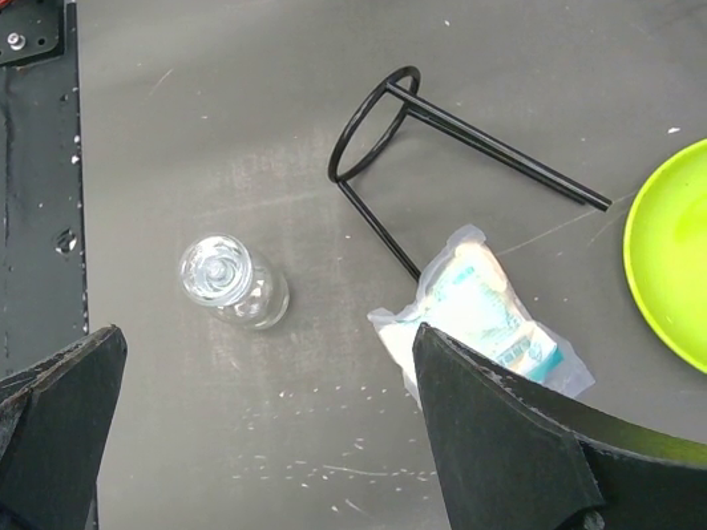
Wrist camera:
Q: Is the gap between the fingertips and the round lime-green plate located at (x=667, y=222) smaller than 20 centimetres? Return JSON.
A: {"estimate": false}
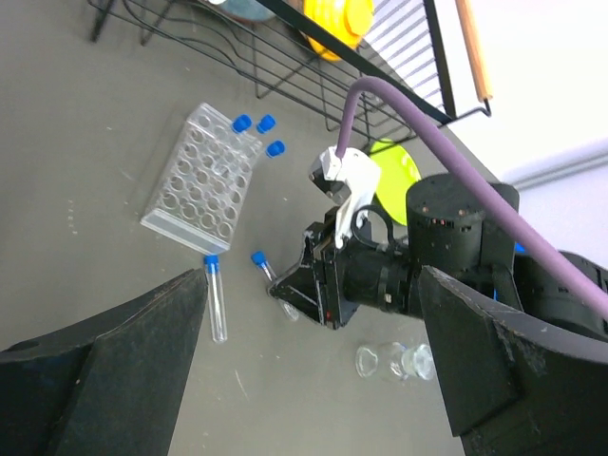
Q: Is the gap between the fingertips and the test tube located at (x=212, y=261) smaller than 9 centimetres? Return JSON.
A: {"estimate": false}
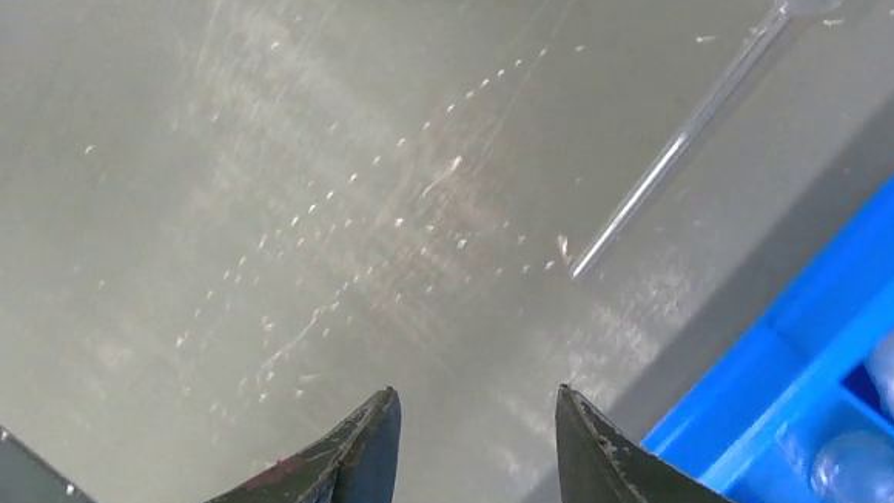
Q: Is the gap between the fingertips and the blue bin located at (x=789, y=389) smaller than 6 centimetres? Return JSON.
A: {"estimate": false}
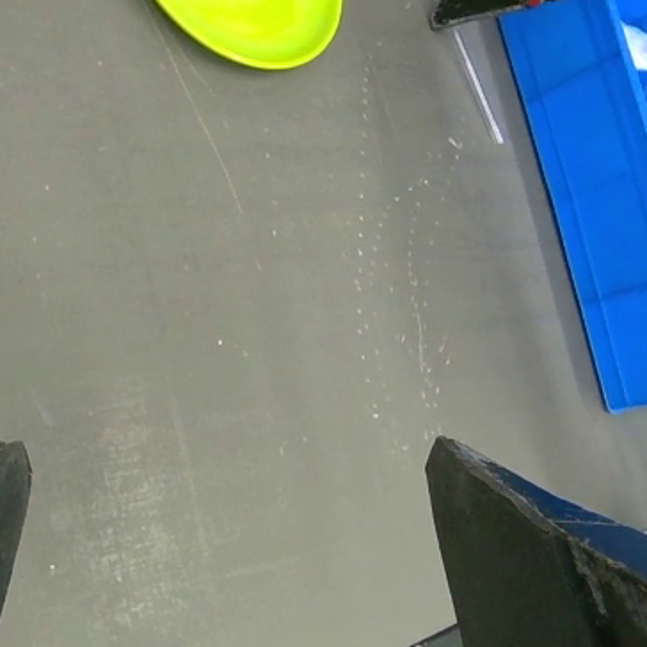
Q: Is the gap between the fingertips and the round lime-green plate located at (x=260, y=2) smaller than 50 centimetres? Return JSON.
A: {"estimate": true}
